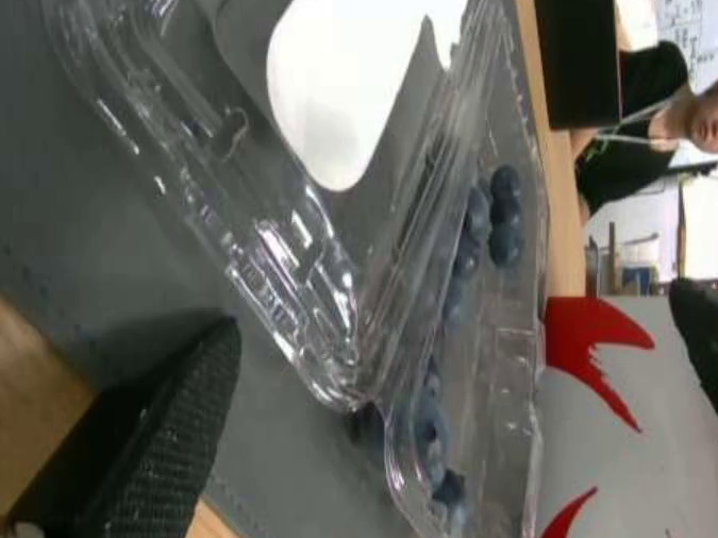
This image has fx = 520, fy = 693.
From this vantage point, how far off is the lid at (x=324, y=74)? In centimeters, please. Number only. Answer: 11.6
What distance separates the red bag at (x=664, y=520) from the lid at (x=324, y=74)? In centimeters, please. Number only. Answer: 32.6
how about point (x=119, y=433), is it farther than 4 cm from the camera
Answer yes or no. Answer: Yes
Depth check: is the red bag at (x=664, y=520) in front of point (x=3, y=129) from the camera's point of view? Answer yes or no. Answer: No
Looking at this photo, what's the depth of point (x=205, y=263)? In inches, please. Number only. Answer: 4.6
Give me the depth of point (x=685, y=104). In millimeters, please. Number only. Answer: 1671
